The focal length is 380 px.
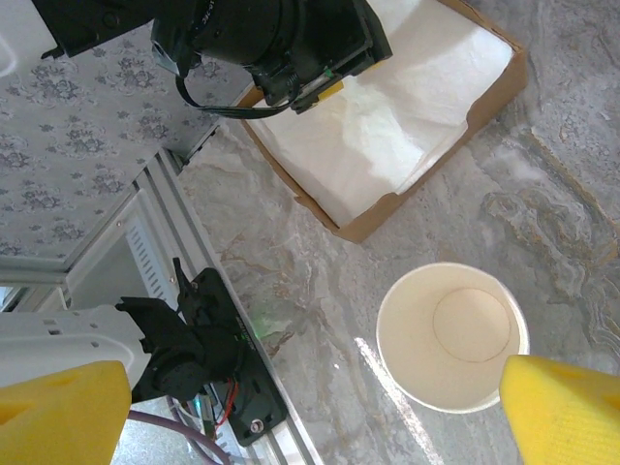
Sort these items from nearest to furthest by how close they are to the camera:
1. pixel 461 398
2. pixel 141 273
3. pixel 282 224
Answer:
pixel 461 398
pixel 282 224
pixel 141 273

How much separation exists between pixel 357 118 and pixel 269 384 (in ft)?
0.951

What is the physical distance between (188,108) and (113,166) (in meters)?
0.138

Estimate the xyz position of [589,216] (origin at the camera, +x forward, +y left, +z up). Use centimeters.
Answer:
(28.9, -21.4, 1.3)

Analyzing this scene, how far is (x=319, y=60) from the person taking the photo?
27.3 cm

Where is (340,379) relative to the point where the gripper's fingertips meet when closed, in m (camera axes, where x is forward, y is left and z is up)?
(0.276, -0.027, -0.108)

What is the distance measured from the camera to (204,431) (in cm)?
41.4

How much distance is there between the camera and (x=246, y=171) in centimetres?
47.1

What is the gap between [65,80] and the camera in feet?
1.379

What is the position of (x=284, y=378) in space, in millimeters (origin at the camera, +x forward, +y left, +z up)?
(401, 29, -155)

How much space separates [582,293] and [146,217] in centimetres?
52.9

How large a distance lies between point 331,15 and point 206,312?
34.2cm

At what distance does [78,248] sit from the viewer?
630 millimetres

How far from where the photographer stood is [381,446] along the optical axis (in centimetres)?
34.0

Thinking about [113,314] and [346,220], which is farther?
[346,220]

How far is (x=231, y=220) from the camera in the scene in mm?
472

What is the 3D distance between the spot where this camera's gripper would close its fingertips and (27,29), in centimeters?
16.9

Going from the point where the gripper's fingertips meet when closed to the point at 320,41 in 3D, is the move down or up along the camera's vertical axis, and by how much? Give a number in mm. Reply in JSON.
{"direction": "up", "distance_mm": 171}

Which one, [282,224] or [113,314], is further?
[282,224]

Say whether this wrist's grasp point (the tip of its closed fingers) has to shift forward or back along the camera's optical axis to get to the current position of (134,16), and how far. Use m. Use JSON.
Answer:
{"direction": "forward", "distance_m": 0.077}

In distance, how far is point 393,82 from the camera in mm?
363

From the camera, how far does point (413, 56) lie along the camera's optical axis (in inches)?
14.08

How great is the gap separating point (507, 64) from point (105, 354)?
363mm

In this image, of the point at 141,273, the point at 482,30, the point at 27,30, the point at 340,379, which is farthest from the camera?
the point at 141,273

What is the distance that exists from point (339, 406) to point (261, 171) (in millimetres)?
274

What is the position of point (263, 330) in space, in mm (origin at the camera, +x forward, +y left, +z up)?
(423, 53, -109)

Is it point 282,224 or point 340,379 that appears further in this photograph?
point 282,224
